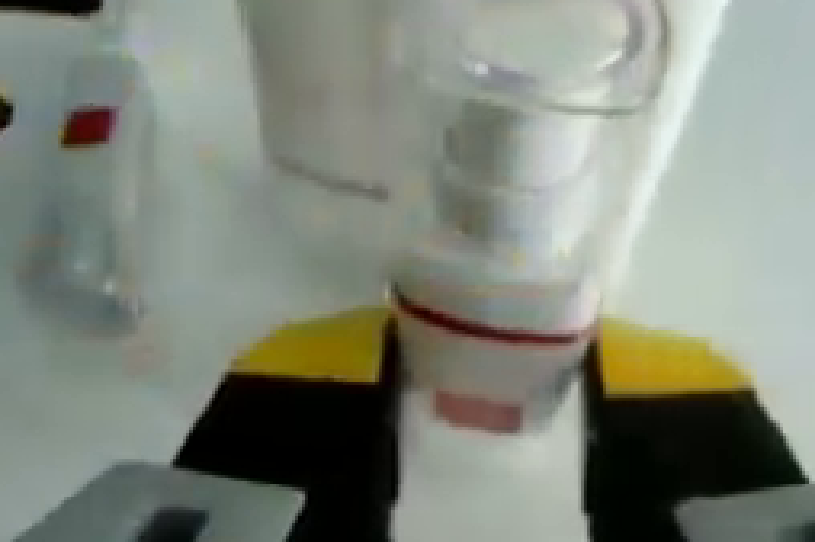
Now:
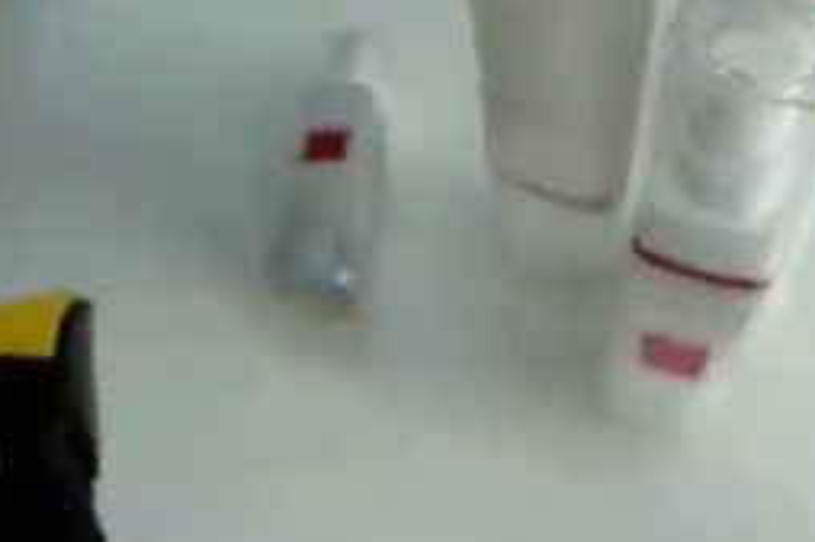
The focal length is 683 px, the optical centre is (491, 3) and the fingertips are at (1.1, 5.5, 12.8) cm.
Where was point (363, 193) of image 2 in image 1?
[129, 182]
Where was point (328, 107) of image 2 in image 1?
[93, 82]
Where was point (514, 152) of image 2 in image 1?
[287, 129]
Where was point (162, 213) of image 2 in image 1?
out of view
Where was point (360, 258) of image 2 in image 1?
[128, 258]
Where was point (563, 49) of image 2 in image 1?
[337, 6]
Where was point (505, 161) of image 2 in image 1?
[278, 141]
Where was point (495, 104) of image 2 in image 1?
[266, 73]
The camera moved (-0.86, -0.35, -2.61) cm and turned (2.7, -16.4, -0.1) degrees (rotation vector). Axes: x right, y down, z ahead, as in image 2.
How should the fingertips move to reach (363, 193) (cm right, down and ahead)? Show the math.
Match in image 1: (129, 182)
Lens distortion: too large to triangulate
Depth ≈ 20.1 cm
Right of the camera ≈ -3.9 cm
Down from the camera ≈ 5.8 cm
Offset = (right, down, depth) - fingertips = (-3.9, 5.8, 20.1) - (1.1, 5.5, 12.8) = (-5.0, 0.3, 7.3) cm
Between the fingers? no
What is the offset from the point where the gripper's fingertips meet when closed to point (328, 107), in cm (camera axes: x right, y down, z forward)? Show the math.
Match in image 1: (93, 82)
Lens distortion: too large to triangulate
Depth ≈ 23.0 cm
Right of the camera = (x - centre x) × depth / focal length = (328 - 491) × 23.0 / 683 = -5.5 cm
Down from the camera = (y - centre y) × depth / focal length = (107 - 3) × 23.0 / 683 = 3.5 cm
Offset = (right, down, depth) - fingertips = (-5.5, 3.5, 23.0) - (1.1, 5.5, 12.8) = (-6.6, -2.0, 10.2) cm
Between the fingers? no
